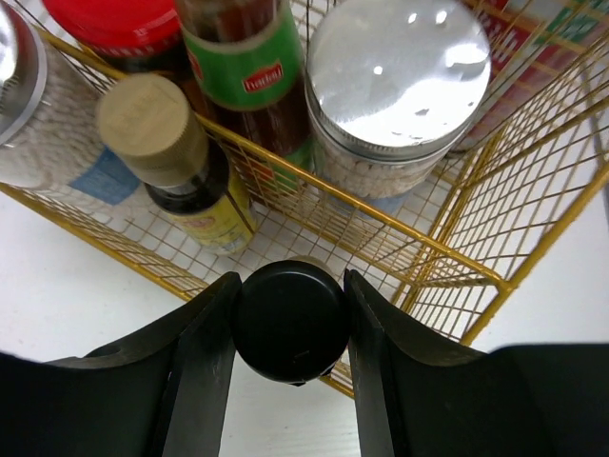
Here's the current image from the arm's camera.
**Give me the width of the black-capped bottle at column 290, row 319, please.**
3.9 centimeters

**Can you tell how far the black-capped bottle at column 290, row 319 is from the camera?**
12.4 centimeters

